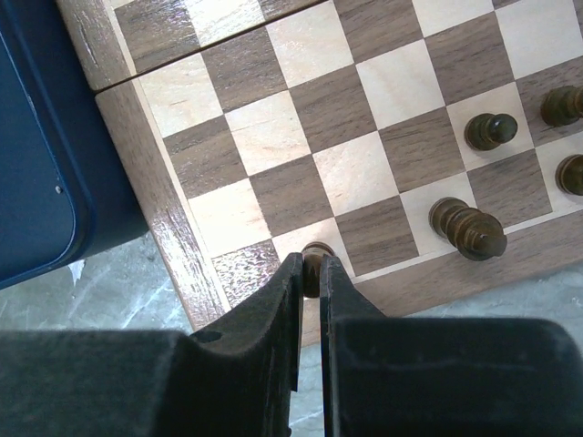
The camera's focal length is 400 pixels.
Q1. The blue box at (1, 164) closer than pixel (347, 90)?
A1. No.

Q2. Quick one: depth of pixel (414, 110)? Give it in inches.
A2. 6.5

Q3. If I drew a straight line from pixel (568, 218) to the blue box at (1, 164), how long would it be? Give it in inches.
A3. 11.2

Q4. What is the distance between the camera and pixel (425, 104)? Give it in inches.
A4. 6.5

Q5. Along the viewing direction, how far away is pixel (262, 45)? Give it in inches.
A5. 6.8

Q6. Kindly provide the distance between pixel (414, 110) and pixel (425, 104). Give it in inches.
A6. 0.2

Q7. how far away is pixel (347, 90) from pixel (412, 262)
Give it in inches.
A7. 3.2

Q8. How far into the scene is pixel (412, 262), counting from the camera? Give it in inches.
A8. 6.9

